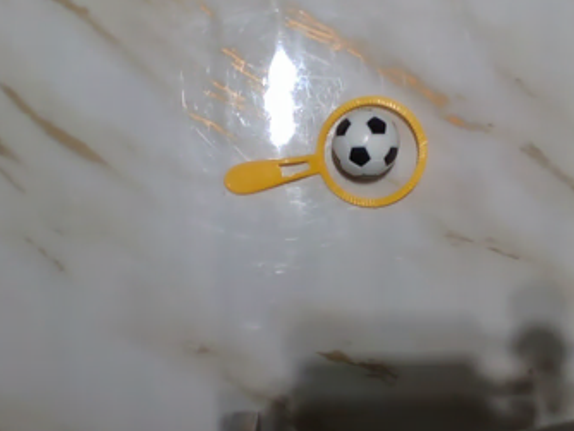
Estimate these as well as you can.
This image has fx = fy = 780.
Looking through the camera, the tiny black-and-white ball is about 39.2 centimetres away.
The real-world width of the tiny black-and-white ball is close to 3.3 centimetres.
